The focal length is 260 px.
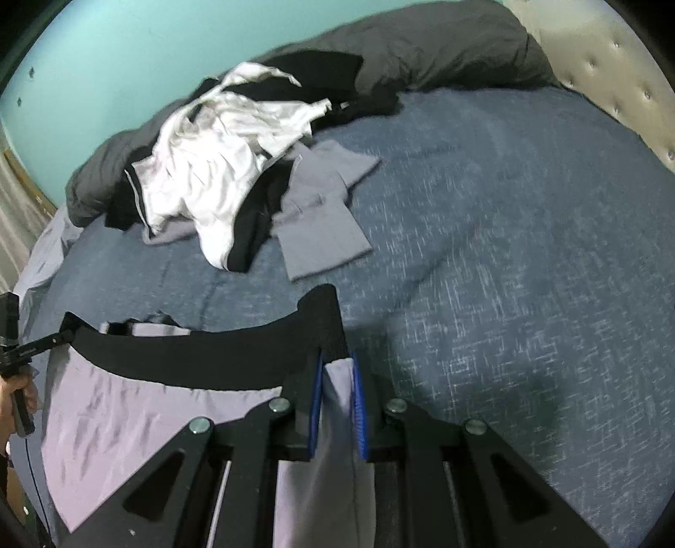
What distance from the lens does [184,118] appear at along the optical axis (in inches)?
13.03

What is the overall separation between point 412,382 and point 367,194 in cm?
20.3

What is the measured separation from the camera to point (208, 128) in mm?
354

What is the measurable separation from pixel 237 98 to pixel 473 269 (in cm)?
49.9

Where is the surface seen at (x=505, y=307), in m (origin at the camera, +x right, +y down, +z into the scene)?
(0.120, 0.016, 0.155)

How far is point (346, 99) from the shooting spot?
1.539 feet

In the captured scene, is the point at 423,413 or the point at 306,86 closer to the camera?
the point at 423,413

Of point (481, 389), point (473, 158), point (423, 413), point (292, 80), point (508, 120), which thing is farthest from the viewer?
point (292, 80)

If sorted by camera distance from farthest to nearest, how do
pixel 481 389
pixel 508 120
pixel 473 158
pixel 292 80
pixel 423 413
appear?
pixel 292 80 > pixel 508 120 > pixel 473 158 > pixel 481 389 > pixel 423 413

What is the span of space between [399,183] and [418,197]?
36mm

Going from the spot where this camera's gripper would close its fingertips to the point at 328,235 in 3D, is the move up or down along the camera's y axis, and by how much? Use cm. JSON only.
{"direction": "up", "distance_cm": 8.4}

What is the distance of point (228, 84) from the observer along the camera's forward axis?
1.428ft

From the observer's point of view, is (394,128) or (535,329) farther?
(394,128)

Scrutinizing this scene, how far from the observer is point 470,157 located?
0.880 feet

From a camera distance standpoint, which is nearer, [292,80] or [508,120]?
[508,120]

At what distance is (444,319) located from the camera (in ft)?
0.545

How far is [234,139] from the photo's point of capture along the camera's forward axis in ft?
1.140

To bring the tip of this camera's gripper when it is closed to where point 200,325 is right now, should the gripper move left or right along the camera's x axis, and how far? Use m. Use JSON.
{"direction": "left", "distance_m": 0.135}

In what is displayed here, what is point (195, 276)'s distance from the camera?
277 millimetres

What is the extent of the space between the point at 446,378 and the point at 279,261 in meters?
0.180

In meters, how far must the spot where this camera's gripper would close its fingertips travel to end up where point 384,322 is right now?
0.060

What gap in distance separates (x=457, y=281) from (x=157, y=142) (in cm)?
52.7

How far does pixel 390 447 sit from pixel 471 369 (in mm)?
105

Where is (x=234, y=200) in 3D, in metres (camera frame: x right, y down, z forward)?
(-0.132, -0.109, 0.303)

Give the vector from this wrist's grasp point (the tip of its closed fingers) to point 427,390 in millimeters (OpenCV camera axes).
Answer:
(55, 29, 13)

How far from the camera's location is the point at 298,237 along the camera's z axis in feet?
0.828

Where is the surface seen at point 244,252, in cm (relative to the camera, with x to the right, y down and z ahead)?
(-9.8, -3.5, 26.2)
